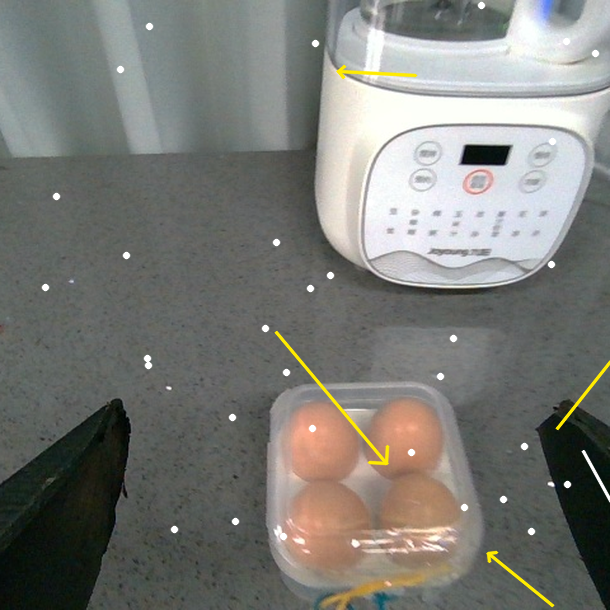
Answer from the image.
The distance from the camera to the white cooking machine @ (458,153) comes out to 328mm.
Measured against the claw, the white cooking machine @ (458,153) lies right.
